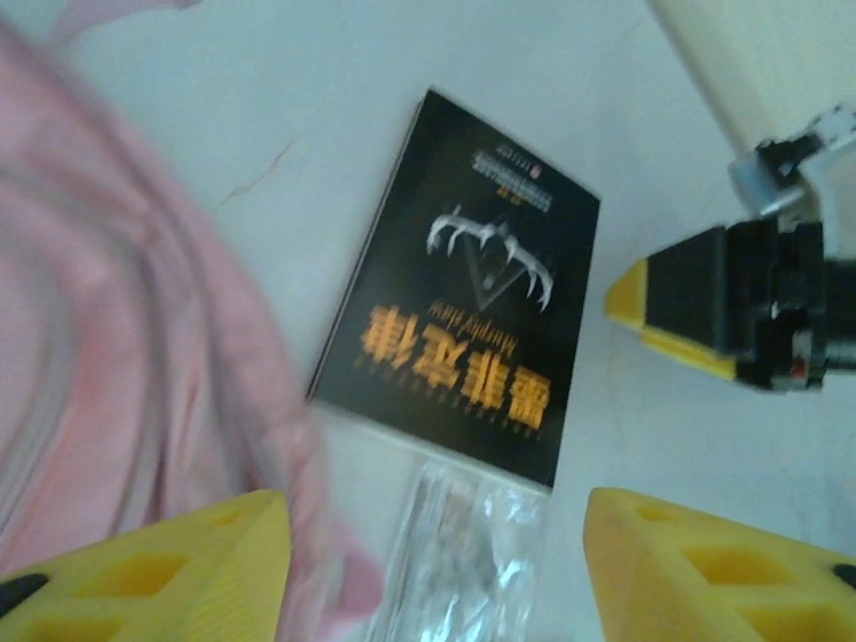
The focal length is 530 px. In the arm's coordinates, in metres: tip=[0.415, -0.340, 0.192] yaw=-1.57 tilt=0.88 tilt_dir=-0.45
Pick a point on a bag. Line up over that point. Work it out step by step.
Bag: at (462, 569)
Where the gripper would land: (266, 503)
Offset right in the picture ~ 0.102 m
Offset up in the picture ~ -0.033 m
Picture right, in the arm's axes = (cos(yaw), sin(yaw)) = (cos(-1.57), sin(-1.57)) = (0.001, -1.000)
Picture up, in the arm's axes = (-sin(yaw), cos(yaw)) = (1.000, 0.001)
Move = offset right * picture right + offset up * picture up = 0.102 * (0.001, -1.000) + (-0.033) * (1.000, 0.001) = (-0.033, -0.102) m
Target = tip + move = (0.415, -0.340) + (-0.033, -0.102) = (0.382, -0.442) m
Length of the move = sqrt((-0.033)**2 + (-0.102)**2) = 0.107 m
Lined up before the move (within 0.02 m)? 0.107 >= 0.02, so no
